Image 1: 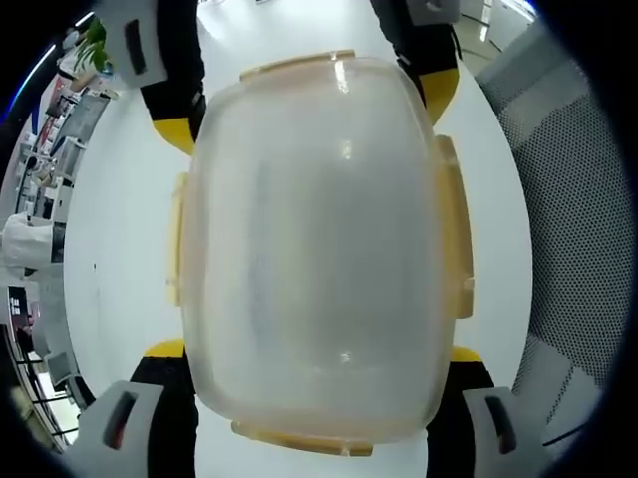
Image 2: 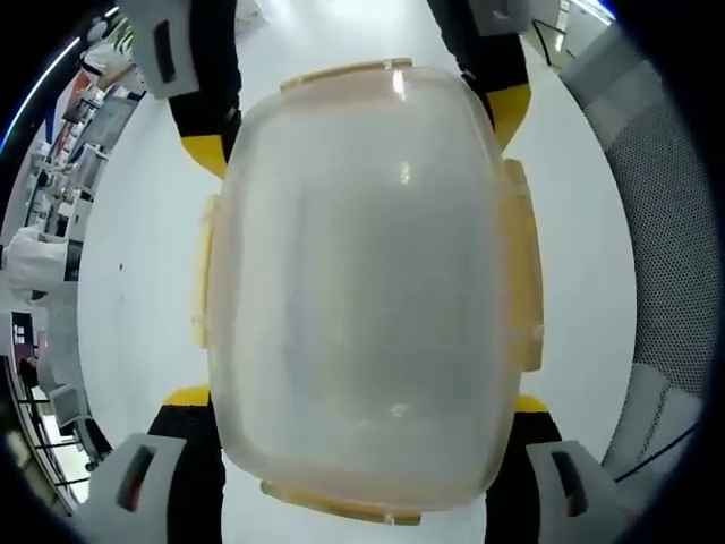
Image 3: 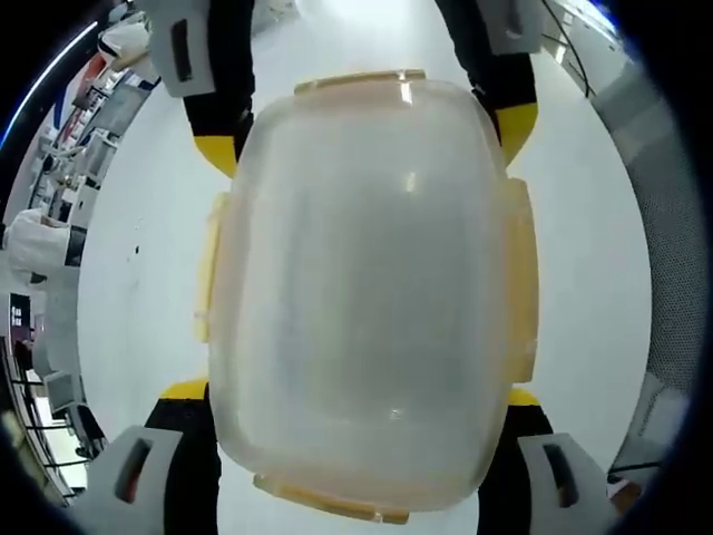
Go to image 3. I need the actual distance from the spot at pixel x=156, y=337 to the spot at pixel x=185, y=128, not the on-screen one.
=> roughly 29.7 centimeters
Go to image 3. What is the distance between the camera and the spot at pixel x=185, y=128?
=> roughly 23.7 centimeters
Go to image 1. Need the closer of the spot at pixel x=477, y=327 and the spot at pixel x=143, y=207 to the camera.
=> the spot at pixel x=477, y=327
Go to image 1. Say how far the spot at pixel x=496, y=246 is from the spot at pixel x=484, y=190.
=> roughly 4.3 centimeters
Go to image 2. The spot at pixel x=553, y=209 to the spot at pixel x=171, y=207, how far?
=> roughly 35.3 centimeters
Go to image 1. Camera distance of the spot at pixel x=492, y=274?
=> roughly 11.1 centimeters
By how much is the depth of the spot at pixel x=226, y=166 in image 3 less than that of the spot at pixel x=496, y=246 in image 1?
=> 2.1 centimeters
